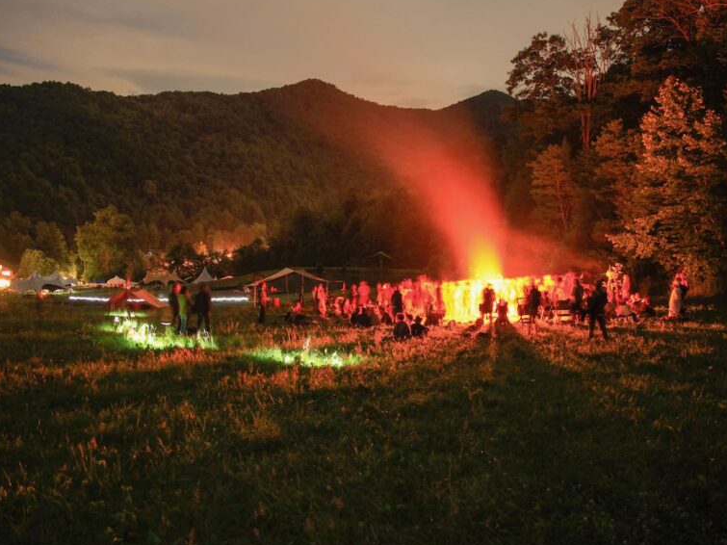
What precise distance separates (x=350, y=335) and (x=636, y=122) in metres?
30.8

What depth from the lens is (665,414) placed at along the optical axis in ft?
27.7

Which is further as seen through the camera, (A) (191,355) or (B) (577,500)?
(A) (191,355)

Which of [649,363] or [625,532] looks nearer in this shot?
[625,532]

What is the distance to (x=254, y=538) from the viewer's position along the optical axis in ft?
16.2

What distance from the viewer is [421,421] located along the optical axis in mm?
8164

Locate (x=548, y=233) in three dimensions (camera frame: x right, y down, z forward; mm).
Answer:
(15882, -3354, 46867)

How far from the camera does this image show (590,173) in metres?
40.9

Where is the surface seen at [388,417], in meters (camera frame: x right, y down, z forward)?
(0.38, 2.28, 8.41)

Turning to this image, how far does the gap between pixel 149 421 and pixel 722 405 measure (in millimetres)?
9104

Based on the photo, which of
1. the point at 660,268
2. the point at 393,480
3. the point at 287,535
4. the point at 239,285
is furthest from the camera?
the point at 239,285

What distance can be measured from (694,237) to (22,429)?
84.6 feet

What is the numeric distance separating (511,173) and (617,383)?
199 feet

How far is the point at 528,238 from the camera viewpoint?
5202 centimetres

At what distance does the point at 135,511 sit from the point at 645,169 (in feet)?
88.6

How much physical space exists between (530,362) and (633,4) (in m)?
32.4

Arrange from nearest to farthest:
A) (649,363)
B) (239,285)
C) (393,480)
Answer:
(393,480)
(649,363)
(239,285)

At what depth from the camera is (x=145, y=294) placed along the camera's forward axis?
38.2 metres

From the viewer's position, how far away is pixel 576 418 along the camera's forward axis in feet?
26.8

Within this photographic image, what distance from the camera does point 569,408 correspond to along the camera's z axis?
28.7ft

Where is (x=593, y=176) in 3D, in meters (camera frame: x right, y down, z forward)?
(16.77, -7.00, 39.88)

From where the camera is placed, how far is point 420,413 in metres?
8.63

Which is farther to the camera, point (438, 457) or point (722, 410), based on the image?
point (722, 410)
